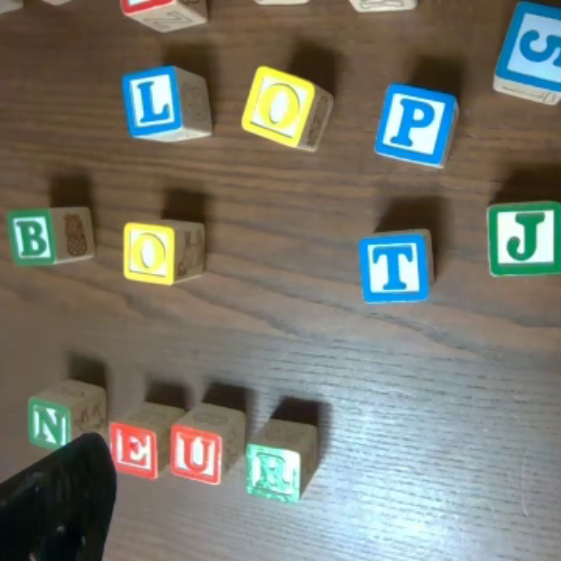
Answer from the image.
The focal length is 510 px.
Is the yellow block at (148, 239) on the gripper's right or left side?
Left.
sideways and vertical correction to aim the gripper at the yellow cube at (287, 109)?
3.1 cm left; 4.5 cm up.
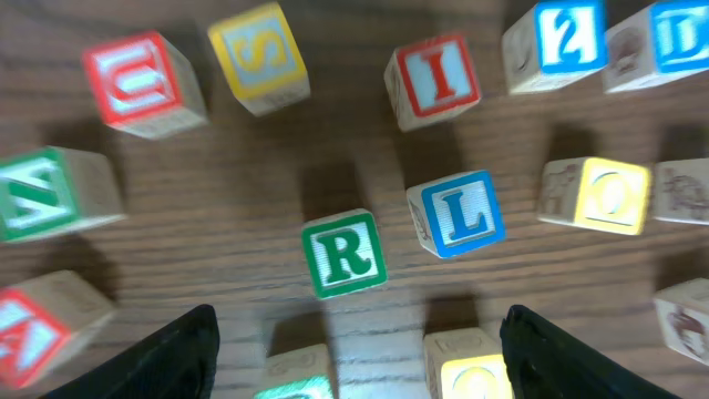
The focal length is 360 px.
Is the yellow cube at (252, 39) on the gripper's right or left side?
Left.
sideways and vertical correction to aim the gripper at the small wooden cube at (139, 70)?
8.2 cm left; 5.7 cm up.
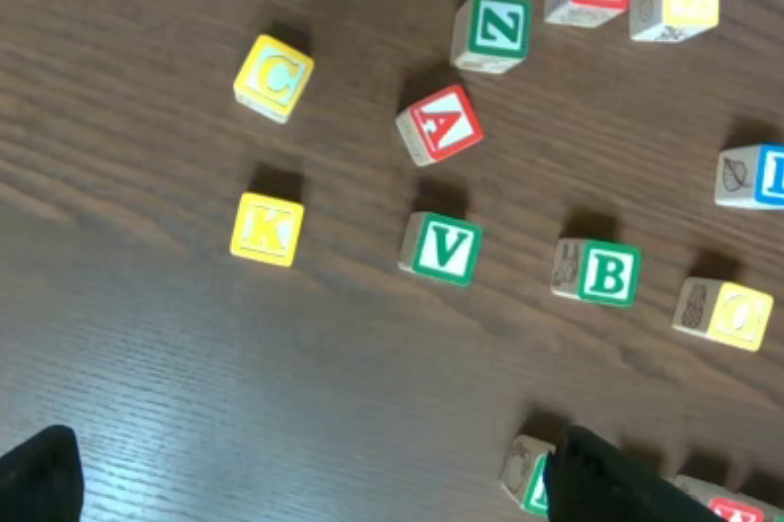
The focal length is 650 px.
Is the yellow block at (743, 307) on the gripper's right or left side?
Right.
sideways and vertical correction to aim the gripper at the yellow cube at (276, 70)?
1.6 cm left; 1.0 cm up.
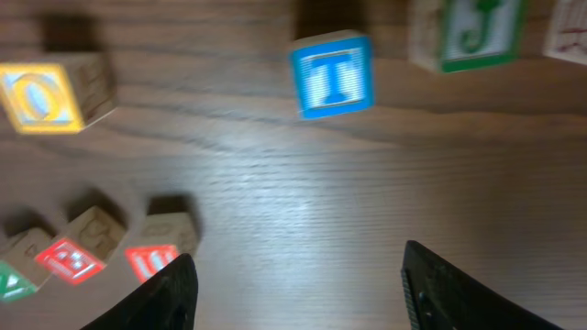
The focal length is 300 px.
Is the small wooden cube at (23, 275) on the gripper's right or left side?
Left.
